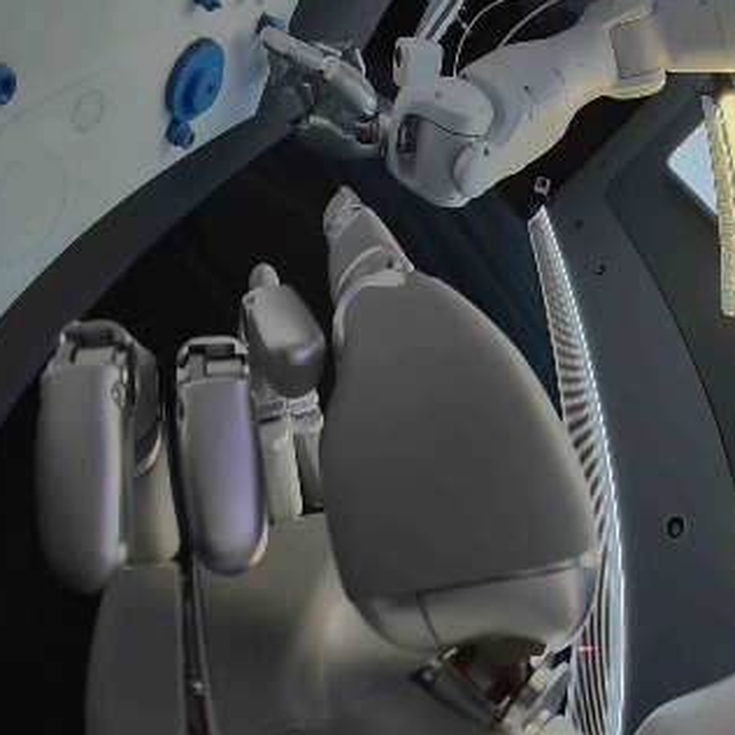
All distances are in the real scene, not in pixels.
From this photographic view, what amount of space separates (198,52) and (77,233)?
150mm

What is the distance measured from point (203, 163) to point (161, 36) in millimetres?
204

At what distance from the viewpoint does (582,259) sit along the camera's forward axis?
76.48 inches

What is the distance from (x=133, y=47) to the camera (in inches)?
4.69

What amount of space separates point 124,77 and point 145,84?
0.03m

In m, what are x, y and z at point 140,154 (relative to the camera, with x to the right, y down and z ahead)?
(-0.191, -0.140, 0.195)

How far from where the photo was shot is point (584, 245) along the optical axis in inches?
77.26

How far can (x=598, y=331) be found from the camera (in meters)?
1.61

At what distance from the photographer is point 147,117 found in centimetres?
17.5

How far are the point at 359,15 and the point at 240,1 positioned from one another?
37.1 cm

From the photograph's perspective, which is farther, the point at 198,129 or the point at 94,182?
the point at 198,129

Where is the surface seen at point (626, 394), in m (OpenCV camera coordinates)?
(1.327, 0.143, 1.301)

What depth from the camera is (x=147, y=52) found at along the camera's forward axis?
0.13m

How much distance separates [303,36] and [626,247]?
2.23m

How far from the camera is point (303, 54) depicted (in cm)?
22.9

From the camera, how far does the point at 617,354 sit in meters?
1.44

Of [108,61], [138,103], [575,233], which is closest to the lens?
[108,61]

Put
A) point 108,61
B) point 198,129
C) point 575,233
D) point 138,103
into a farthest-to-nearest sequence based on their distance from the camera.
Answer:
1. point 575,233
2. point 198,129
3. point 138,103
4. point 108,61

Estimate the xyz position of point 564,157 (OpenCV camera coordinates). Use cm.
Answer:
(183.5, -149.0, 228.8)

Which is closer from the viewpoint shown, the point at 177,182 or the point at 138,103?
the point at 138,103

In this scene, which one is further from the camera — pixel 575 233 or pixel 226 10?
pixel 575 233

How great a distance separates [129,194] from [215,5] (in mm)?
151

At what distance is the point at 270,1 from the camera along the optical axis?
8.16 inches
